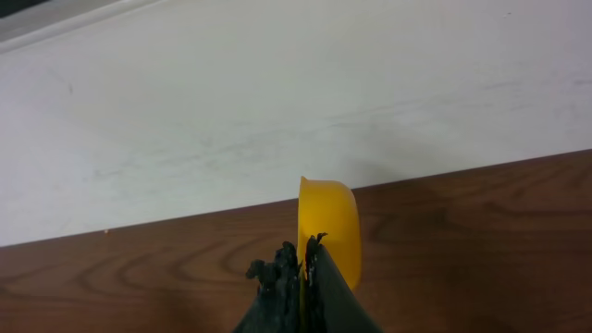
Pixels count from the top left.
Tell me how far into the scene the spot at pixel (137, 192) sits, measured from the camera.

53 centimetres

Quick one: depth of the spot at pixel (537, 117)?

42 centimetres

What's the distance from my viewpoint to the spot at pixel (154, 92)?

39 centimetres

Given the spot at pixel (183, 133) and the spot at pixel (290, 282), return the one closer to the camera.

the spot at pixel (290, 282)

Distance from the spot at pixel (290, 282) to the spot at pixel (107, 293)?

56 centimetres

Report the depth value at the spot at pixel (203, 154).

46 centimetres

